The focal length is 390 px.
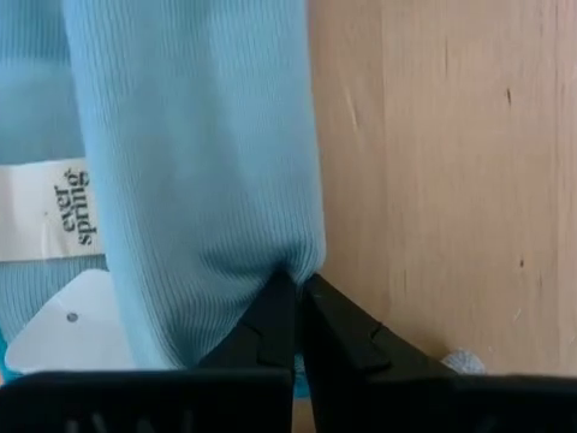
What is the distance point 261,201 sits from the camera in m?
0.097

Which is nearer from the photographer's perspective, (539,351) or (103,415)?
(103,415)

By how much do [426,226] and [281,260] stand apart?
0.118ft

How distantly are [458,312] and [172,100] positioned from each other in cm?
8.8

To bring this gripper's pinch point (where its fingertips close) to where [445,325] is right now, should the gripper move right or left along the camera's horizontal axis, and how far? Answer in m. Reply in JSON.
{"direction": "right", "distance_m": 0.037}

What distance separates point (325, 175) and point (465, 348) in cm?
5.6

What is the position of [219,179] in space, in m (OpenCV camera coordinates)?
(-0.018, -0.009, 0.097)

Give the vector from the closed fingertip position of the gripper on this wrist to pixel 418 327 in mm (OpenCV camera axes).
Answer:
(31, 8, -10)

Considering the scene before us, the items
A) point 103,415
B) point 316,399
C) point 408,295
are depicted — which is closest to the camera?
point 103,415

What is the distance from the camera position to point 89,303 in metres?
0.097

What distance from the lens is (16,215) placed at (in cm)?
9.5

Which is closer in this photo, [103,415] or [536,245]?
[103,415]

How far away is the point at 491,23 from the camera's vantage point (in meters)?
0.093

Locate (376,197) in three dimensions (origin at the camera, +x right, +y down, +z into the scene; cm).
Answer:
(2.1, -0.4, 9.6)

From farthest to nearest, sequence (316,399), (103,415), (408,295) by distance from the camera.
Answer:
(408,295)
(316,399)
(103,415)

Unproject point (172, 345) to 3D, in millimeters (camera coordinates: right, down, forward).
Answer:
(-30, 33, 97)

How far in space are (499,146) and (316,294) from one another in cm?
5.6

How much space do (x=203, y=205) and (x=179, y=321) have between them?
3.0 centimetres

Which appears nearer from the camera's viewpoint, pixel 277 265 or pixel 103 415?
pixel 103 415

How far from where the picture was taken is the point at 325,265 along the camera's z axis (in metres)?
0.098

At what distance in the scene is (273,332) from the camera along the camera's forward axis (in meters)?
0.067

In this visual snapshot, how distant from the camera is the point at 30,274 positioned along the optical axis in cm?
9.6

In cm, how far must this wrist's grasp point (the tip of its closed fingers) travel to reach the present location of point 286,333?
4.3

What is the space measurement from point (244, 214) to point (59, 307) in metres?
0.054

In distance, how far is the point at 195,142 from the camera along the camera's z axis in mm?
96

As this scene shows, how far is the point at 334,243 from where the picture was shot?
9.7 cm
